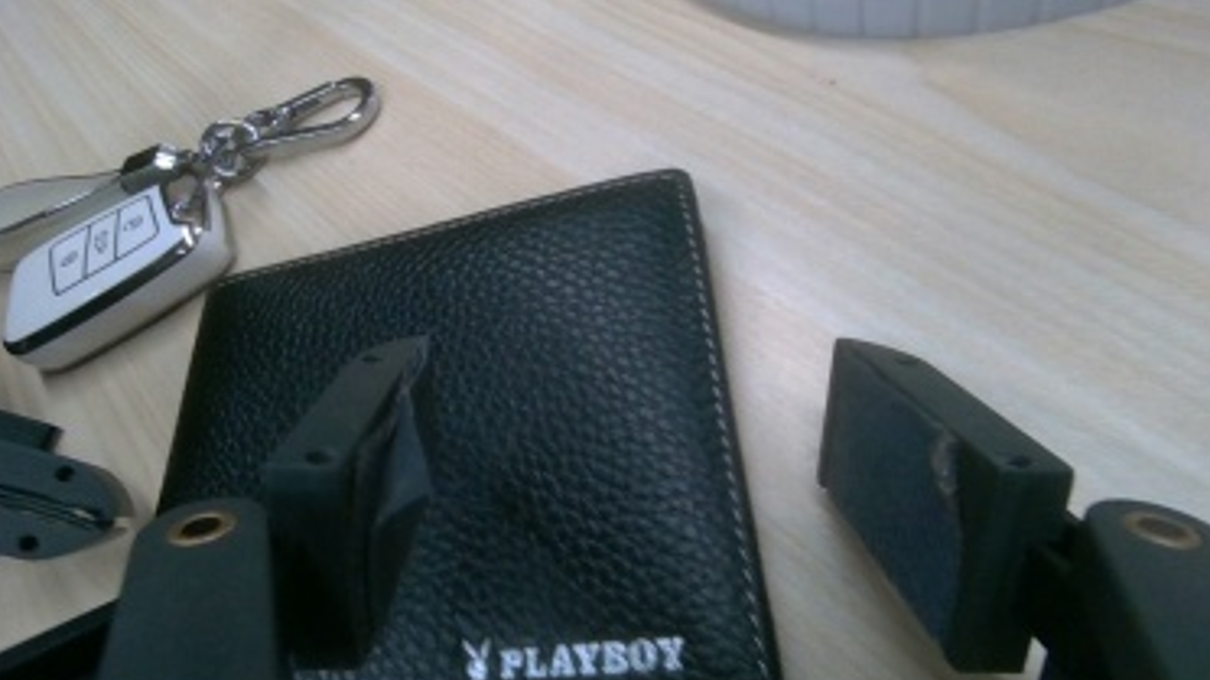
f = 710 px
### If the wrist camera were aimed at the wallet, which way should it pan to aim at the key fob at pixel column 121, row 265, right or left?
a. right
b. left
b.

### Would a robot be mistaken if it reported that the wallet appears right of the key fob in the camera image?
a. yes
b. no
b.

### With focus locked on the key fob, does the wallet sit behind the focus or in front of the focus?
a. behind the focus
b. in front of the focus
b.

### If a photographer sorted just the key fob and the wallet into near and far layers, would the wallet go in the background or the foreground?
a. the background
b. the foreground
b.

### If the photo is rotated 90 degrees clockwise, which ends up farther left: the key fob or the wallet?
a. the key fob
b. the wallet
b.

